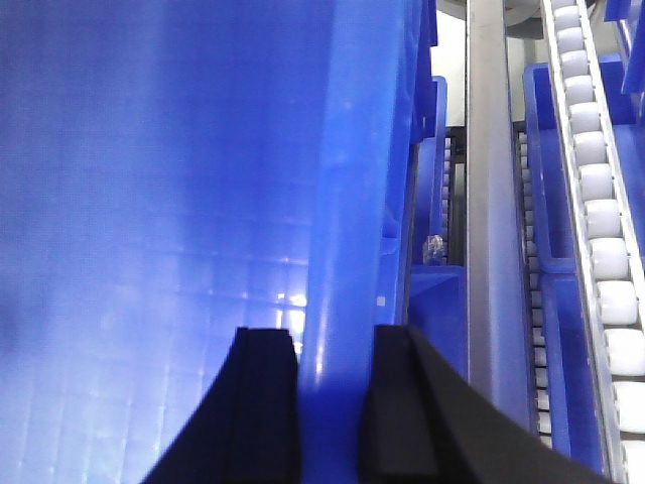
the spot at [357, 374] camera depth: 3.5in.
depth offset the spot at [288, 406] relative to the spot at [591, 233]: -11.7in.
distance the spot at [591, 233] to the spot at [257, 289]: 10.8in.
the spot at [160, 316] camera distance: 10.9in.
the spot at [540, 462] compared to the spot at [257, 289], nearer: The spot at [540, 462].
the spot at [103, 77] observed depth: 11.9in.
